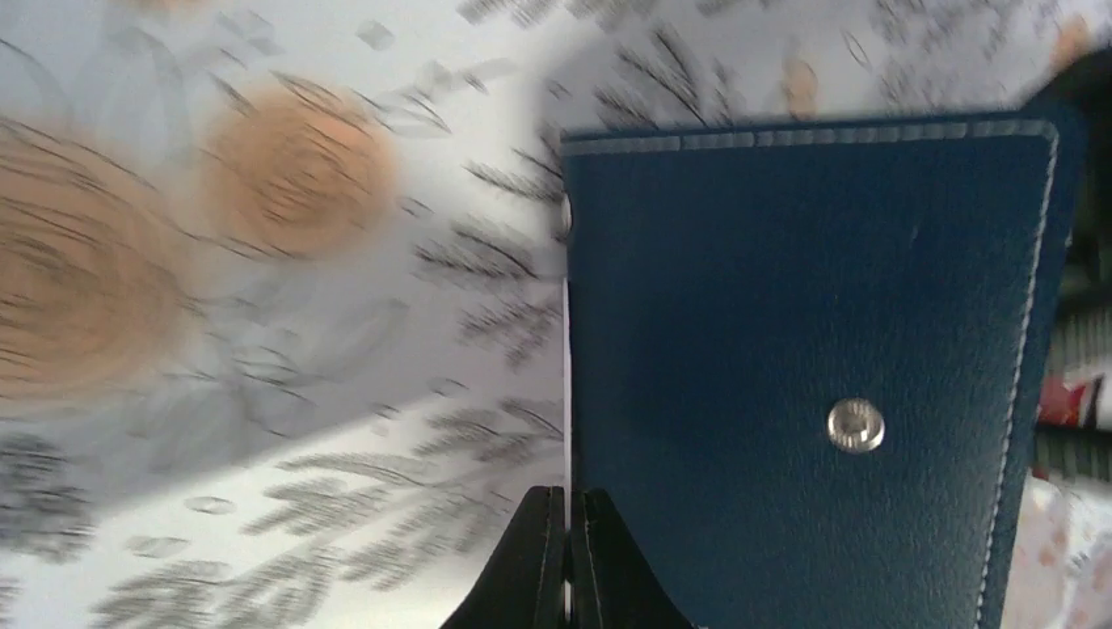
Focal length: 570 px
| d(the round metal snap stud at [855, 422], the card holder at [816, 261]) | 3.5 cm. |
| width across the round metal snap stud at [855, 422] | 1.1 cm. |
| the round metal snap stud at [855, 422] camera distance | 11.4 cm. |
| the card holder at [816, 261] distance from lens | 10.6 cm. |
